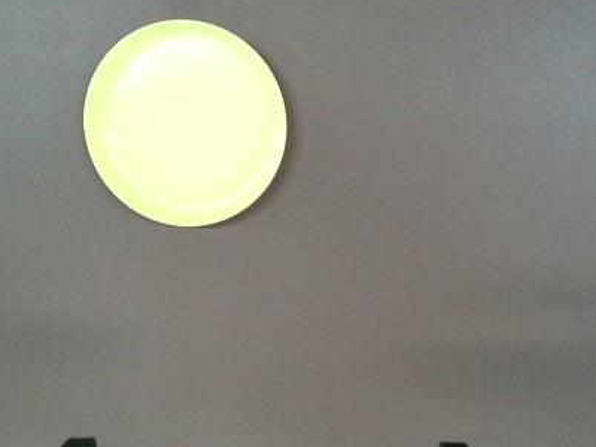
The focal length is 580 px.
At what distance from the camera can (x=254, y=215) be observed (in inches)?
21.92

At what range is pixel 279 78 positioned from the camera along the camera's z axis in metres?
0.54

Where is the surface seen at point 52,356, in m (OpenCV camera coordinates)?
(-0.249, 0.136, 0.586)

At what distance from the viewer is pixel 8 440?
1.976ft

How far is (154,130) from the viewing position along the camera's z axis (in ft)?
1.78

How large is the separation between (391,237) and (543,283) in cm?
15.7

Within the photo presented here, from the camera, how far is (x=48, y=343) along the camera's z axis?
584mm

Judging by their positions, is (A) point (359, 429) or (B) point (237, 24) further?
(A) point (359, 429)

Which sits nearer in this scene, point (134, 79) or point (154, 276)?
point (134, 79)

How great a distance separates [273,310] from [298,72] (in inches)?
9.03

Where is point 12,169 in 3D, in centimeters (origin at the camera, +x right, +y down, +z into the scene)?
(-27.3, -5.2, 55.8)

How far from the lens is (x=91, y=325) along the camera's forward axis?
580 mm

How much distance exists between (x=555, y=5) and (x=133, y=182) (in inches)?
16.47

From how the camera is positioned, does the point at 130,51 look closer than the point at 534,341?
Yes

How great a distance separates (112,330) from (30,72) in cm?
25.7

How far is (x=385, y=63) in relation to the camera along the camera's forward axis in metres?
0.53

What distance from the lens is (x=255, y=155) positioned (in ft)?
1.77
